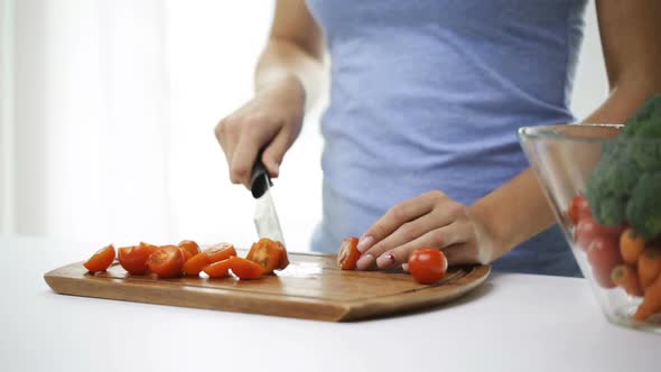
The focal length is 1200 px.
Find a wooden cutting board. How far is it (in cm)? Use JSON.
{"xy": [279, 293], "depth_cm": 92.6}
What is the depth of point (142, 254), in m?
1.02
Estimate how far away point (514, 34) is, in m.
1.19
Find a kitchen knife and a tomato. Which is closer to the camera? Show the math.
Kitchen knife: at (264, 204), depth ≈ 116.3 cm
Tomato: at (594, 232), depth ≈ 82.2 cm
Depths: 82.2 < 116.3
Answer: tomato
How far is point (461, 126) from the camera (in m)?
1.21
